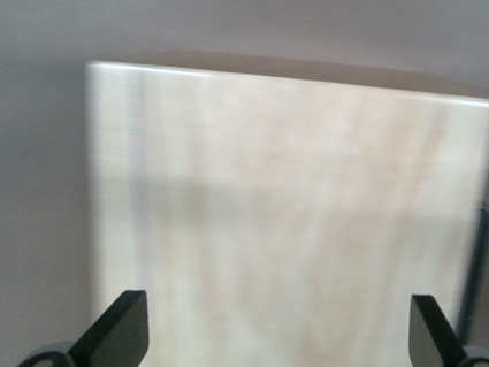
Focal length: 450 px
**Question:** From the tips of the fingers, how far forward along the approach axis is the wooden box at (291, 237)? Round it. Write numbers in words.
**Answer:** Fourteen centimetres

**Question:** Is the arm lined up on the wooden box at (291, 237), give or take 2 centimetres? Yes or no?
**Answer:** Yes

